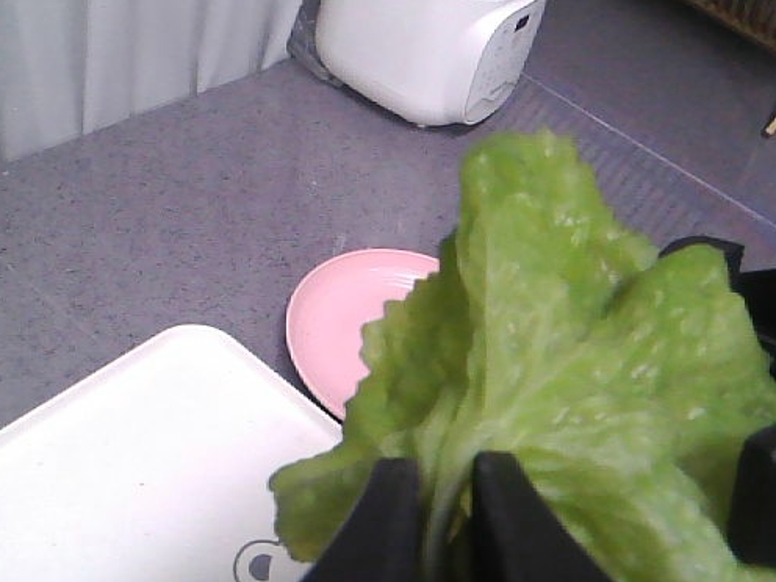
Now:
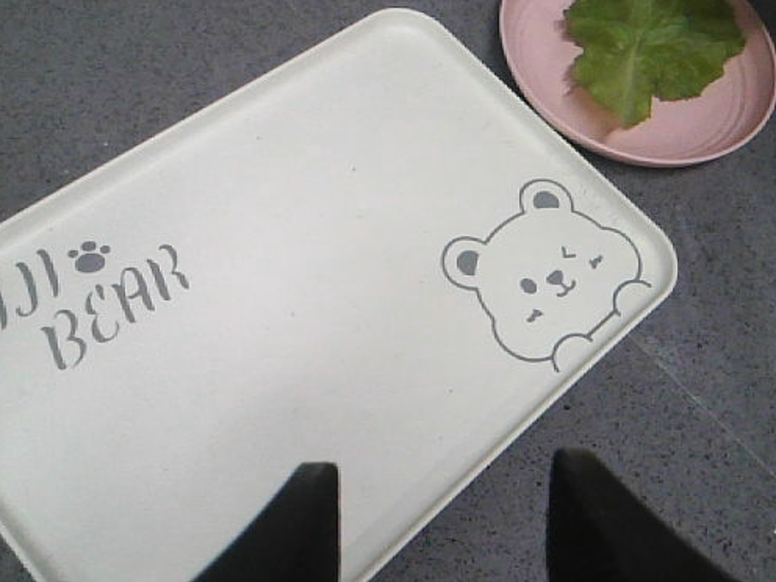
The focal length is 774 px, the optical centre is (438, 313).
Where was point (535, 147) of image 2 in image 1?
[323, 441]
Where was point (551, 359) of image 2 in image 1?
out of view
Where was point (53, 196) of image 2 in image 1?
out of view
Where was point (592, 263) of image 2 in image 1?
hidden
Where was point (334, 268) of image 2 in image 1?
out of view
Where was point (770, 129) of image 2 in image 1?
hidden
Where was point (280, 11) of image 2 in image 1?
[70, 334]
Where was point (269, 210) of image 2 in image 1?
[50, 539]
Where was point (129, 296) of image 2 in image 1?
out of view
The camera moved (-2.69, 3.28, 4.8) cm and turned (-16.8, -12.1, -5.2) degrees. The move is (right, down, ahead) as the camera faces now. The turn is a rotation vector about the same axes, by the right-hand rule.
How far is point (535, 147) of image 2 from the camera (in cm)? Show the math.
In image 1: (323, 441)
Lens distortion: small
Without the rotation = (323, 441) rotated by (16.8, 12.1, 5.2) degrees = (488, 208)
Parallax in y = 208 - 147 = 61 px
Pixels from centre = 208 - 313 = -105 px
Depth = (focal length * move down - pixels from centre * move ahead) / parallax = (774 * 3.28 - (-105) * 4.8) / 61 = (2538.72 - (-504)) / 61 = 3042.72 / 61 = 49.9 cm
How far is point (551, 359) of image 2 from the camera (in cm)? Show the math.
In image 1: out of view, so can't triangulate
Estimated depth ~ 44.3 cm
